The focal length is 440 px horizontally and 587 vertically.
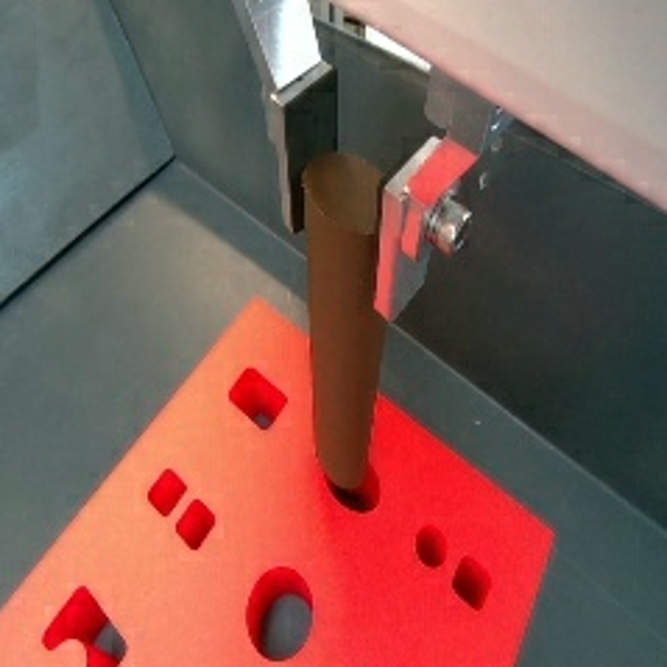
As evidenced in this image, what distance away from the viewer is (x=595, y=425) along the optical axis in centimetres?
30.1

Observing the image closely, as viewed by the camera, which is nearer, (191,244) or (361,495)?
(361,495)

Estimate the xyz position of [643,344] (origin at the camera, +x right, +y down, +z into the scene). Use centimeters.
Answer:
(18.8, 0.5, 26.5)

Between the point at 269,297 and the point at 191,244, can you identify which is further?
the point at 191,244

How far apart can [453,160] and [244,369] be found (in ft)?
0.699

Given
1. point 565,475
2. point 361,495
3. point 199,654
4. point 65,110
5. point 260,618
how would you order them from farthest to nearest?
point 65,110 > point 565,475 > point 361,495 > point 260,618 > point 199,654

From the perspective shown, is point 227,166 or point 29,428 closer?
point 29,428

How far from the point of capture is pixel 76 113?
42.4 cm

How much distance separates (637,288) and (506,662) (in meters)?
0.175

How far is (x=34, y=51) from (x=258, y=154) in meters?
0.233

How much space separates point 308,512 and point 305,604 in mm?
54

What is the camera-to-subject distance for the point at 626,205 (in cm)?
24.5

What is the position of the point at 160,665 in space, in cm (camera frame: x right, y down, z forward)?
(-8.7, 12.6, 21.6)

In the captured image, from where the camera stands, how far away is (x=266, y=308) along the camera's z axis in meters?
0.321

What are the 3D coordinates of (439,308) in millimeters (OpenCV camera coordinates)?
(83, -15, 344)

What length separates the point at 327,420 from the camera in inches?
8.26

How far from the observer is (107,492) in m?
0.256

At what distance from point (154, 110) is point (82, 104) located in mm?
69

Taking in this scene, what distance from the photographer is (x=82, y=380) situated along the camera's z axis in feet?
1.144

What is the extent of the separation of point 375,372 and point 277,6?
0.110 m

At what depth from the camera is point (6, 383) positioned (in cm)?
34.7

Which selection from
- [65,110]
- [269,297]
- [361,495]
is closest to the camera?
[361,495]

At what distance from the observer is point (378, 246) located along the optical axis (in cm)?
13.7
